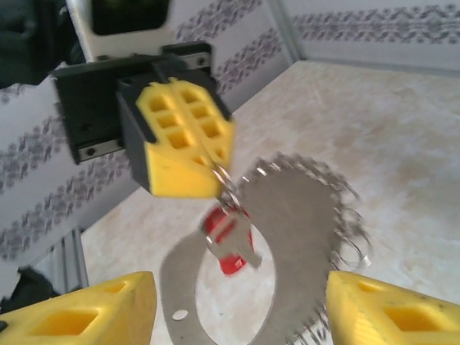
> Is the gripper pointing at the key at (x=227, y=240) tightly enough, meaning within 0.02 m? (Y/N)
N
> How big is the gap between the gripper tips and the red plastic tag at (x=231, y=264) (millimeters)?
Distance is 79 mm.
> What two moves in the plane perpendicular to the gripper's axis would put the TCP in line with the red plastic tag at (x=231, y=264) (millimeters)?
Move 5 mm left and 49 mm down.
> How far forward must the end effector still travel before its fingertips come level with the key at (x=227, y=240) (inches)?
I'd say 2.3 in.
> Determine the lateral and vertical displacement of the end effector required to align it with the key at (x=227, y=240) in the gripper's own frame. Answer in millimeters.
It's 6 mm left and 30 mm down.
